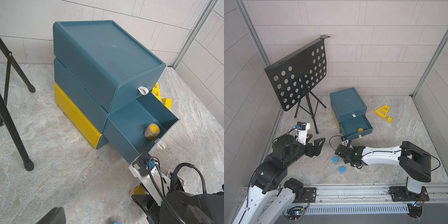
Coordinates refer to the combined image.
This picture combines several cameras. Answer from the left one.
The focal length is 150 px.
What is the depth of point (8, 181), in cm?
31.6
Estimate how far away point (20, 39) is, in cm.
47.2
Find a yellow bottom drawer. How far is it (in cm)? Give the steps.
Location: (78, 116)
Opposite edges: (54, 92), (98, 141)
Size in the image = sqrt((98 - 54)^2 + (141 - 92)^2) = 66 px
Real size: about 18.3 cm
Depth = focal length * real size / size in the image = 150 * 18.3 / 66 = 41.6 cm
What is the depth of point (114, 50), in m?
0.309
